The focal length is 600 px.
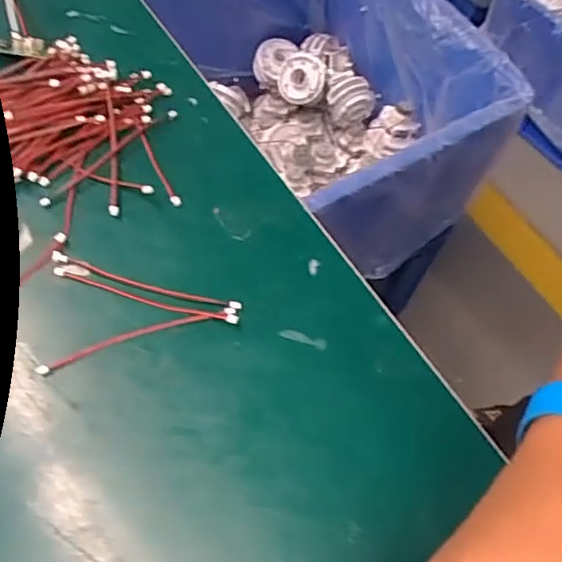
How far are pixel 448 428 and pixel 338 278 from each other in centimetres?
10.3

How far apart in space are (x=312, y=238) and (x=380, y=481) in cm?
14.5

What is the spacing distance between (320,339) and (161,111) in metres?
0.188

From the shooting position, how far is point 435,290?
3.482 ft

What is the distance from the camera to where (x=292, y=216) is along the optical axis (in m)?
0.370

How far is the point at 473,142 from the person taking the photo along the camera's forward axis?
0.654m

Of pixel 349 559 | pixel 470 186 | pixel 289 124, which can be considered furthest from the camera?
pixel 289 124

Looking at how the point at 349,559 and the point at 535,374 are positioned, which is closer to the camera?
the point at 349,559

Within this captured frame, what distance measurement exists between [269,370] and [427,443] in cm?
9.0

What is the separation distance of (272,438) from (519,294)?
2.901ft

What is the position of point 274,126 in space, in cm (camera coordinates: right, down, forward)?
(-1.0, -22.3, 86.9)

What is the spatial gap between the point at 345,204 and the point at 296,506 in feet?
1.198

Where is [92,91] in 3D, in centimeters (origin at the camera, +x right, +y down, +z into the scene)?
(-12.3, -12.3, 39.2)

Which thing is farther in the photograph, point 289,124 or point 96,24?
point 289,124

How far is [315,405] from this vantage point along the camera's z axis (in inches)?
12.44

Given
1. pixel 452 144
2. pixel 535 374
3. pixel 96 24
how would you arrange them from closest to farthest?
pixel 96 24
pixel 452 144
pixel 535 374

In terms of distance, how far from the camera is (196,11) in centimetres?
80.3

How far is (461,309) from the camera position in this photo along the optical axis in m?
1.068

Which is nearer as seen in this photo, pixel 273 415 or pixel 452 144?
pixel 273 415

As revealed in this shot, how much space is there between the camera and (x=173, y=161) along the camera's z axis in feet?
1.263

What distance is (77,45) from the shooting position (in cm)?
41.4

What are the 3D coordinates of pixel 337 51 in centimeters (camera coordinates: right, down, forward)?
(8.6, -34.6, 90.3)

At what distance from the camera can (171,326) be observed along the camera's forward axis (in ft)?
1.081
